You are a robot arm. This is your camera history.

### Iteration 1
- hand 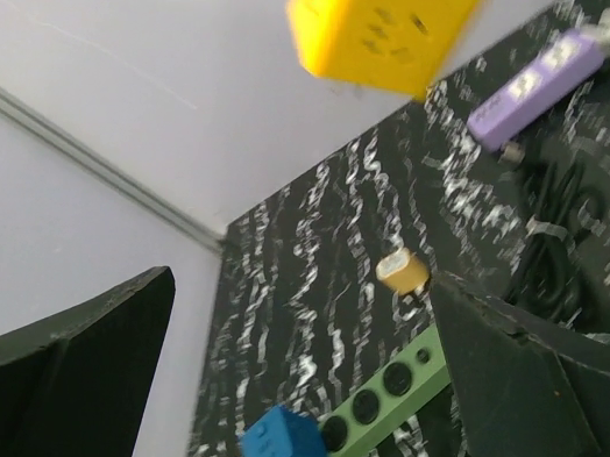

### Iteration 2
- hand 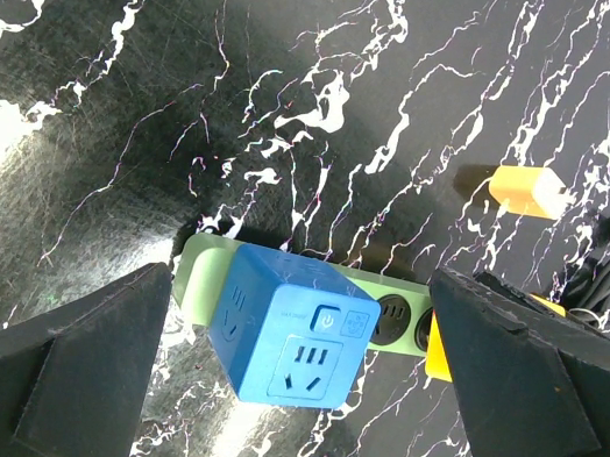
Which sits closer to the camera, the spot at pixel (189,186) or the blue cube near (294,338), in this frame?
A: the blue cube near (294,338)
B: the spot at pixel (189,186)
A
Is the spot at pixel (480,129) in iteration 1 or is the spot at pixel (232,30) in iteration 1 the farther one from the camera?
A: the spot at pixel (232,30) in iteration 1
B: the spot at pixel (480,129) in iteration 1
A
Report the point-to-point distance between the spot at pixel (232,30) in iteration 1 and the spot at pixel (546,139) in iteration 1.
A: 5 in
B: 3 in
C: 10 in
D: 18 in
D
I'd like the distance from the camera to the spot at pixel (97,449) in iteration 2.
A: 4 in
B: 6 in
A
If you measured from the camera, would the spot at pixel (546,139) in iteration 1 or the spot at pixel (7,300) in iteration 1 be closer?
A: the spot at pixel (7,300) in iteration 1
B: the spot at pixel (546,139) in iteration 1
B
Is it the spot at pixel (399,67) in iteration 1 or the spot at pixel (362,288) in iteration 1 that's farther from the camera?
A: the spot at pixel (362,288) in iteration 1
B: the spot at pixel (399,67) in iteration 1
A
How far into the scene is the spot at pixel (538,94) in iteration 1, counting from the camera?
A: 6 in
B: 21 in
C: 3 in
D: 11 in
B
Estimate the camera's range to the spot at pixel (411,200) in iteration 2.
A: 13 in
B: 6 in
A
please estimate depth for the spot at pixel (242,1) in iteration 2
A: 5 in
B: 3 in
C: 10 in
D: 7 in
C
